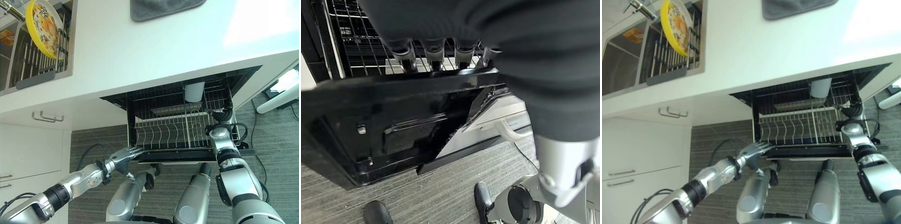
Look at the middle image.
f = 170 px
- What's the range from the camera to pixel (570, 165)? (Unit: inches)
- around 4.0in
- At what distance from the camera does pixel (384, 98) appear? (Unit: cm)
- around 9.8cm
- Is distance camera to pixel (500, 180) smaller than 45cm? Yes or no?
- no
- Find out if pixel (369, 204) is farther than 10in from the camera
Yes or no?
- yes
